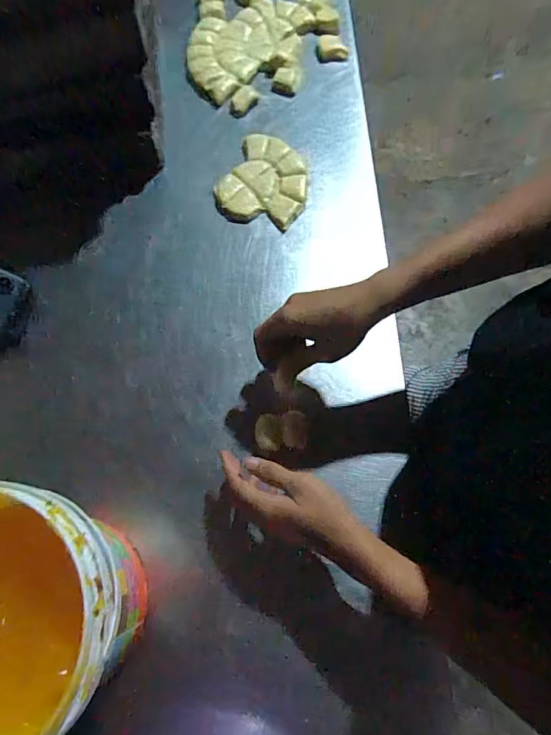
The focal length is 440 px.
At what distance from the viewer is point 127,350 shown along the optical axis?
0.61m

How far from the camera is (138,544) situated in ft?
1.74

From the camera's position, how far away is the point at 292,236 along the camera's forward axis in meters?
0.63

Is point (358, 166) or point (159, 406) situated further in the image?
point (358, 166)

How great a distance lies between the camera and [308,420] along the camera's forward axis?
52.9 cm

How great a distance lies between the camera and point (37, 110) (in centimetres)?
59.8

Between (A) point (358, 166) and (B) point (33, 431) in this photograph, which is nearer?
(B) point (33, 431)

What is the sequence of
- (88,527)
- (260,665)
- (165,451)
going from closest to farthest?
(88,527) < (260,665) < (165,451)

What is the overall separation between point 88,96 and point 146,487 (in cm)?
49.4

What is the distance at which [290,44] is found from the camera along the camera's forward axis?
2.485 ft

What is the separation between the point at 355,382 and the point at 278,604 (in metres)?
0.28

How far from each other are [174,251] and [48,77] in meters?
0.23

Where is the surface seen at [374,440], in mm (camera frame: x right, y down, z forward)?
(118, 91, 521)

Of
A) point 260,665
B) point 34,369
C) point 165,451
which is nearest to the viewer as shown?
point 260,665

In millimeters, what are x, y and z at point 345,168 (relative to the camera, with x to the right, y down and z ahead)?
(97, -271, 671)

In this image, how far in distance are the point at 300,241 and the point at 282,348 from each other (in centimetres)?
21.8

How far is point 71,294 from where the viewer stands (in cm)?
65.4

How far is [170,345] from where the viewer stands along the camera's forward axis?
1.958ft

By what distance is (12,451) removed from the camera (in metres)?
0.58

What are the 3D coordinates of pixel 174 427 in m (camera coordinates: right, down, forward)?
(-0.131, 0.080, 0.561)

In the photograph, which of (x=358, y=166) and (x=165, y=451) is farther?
(x=358, y=166)

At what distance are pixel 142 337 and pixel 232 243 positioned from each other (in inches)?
6.95

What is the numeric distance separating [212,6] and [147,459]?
2.383 feet
